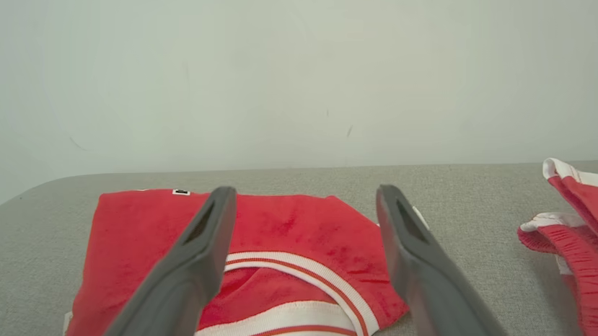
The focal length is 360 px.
between the spot at (344,122) and the spot at (537,332) which is further from camera
the spot at (344,122)
What's nearer the camera in this picture, the spot at (591,44) or the spot at (114,93)?
the spot at (591,44)
Please report the distance between the lens and the spot at (279,37).
53.4 cm
How far does the camera sit from the spot at (303,133)?
60.1 cm
